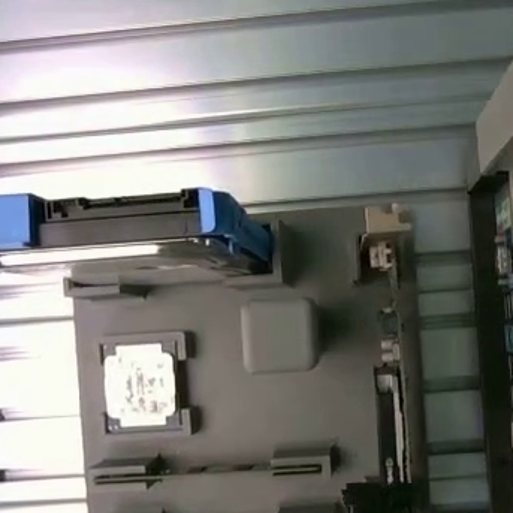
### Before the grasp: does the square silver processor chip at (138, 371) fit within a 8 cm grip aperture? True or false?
True.

